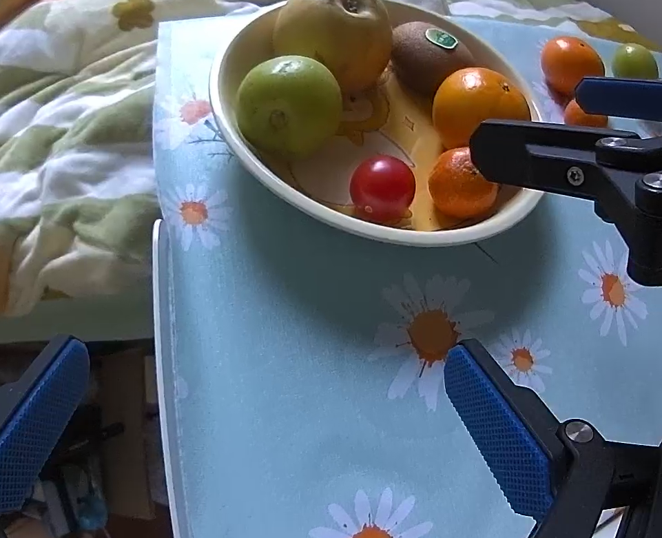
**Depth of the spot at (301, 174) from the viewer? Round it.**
Relative to the camera, the spot at (301, 174) sits at a depth of 21 cm.

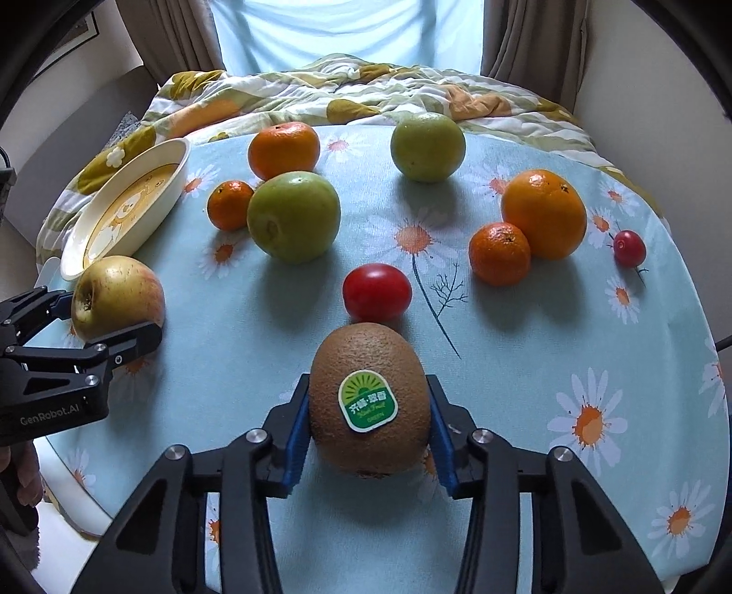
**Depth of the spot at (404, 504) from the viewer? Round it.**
Relative to the camera, the spot at (404, 504) sits at a depth of 10 cm.

